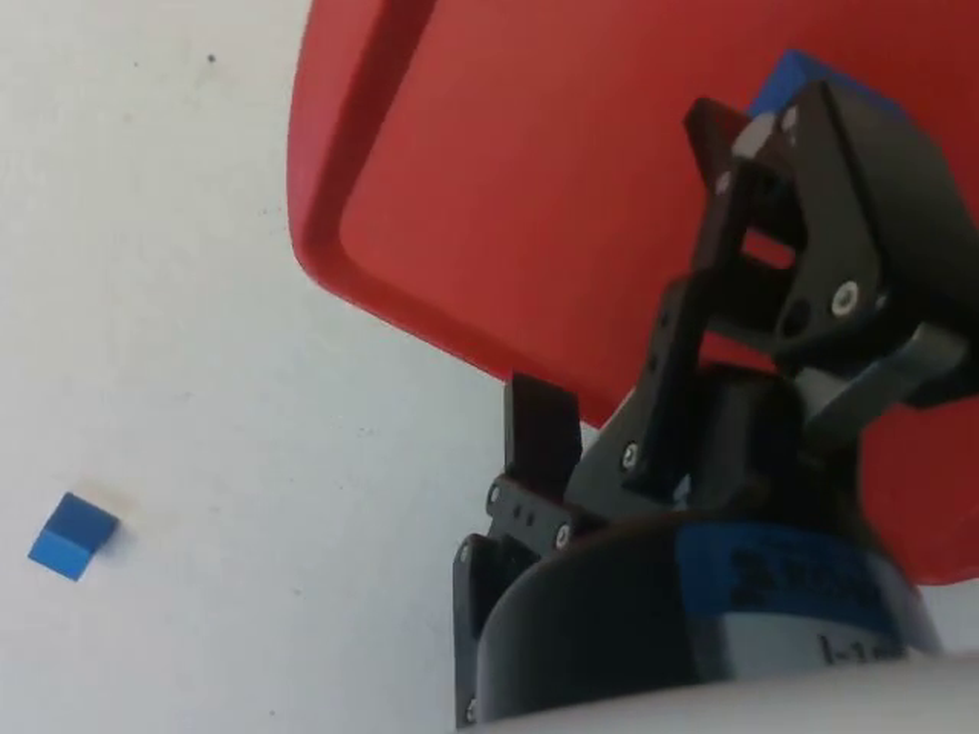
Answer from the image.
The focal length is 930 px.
the block @ [80, 526] physical width:
29 millimeters
